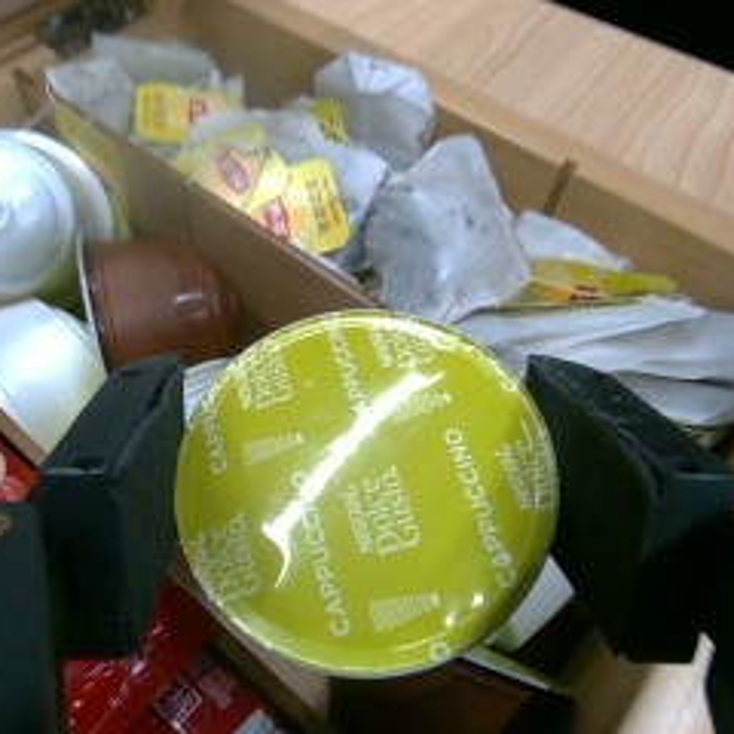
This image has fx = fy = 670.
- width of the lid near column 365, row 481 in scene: 4.5 cm
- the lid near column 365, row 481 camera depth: 7.7 cm
